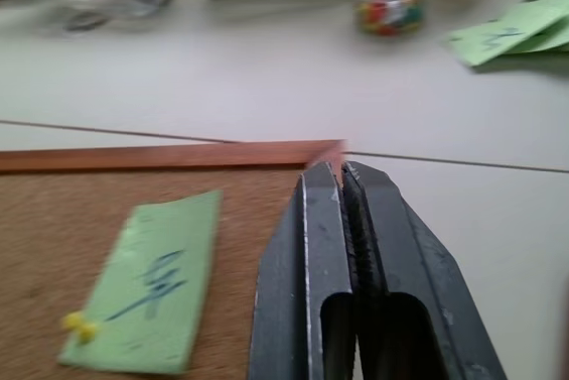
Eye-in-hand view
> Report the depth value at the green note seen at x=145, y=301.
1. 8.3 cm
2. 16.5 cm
2. 16.5 cm
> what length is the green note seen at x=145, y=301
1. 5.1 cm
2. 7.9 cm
2. 7.9 cm
